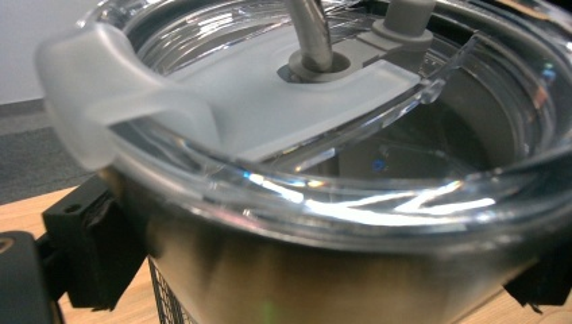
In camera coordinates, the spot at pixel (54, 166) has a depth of 122 centimetres.
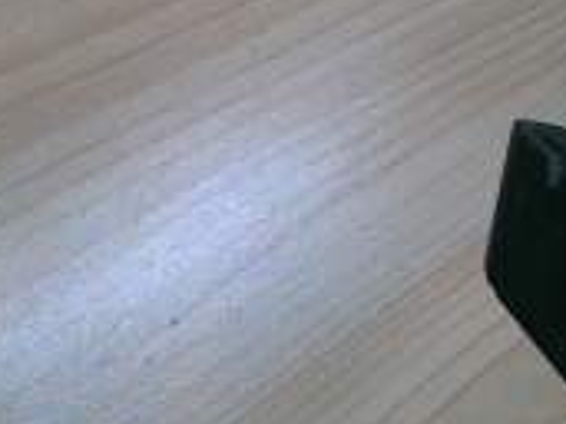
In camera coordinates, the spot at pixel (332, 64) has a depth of 21 centimetres.
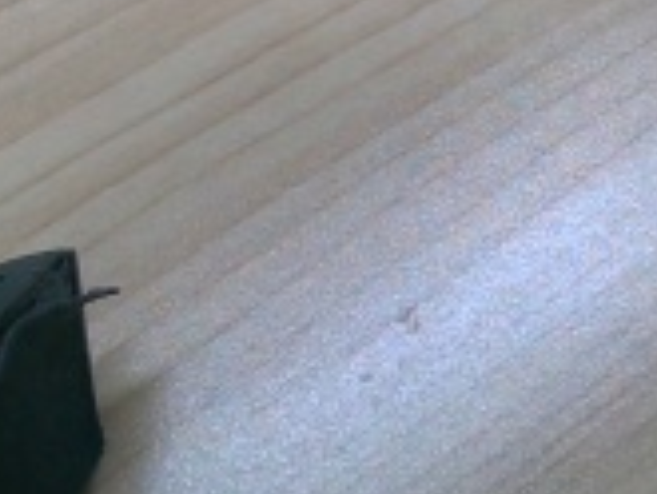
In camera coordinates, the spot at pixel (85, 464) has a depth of 10 centimetres.
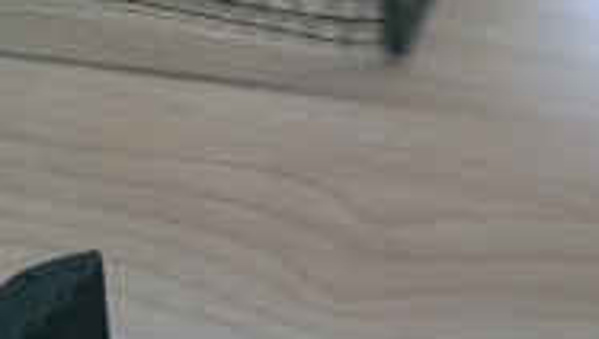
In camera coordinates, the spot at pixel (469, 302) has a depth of 16 centimetres.
